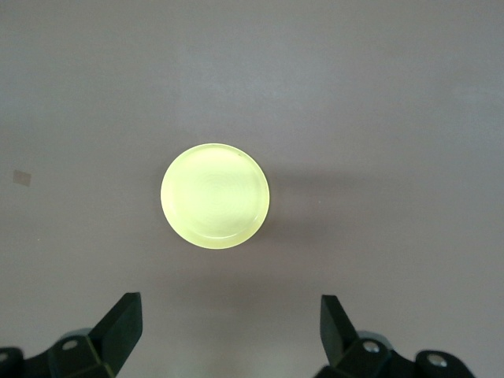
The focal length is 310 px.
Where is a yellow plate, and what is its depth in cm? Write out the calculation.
Pixel: (214, 187)
Endpoints: (161, 196), (268, 196)
Apparent span = 268 − 161 = 107 px
Actual span ≈ 18.6 cm
Depth = focal length × actual span / apparent span = 310 × 18.6 / 107 = 53.9 cm
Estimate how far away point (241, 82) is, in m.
0.503
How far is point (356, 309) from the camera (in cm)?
57.5
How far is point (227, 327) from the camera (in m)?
0.588
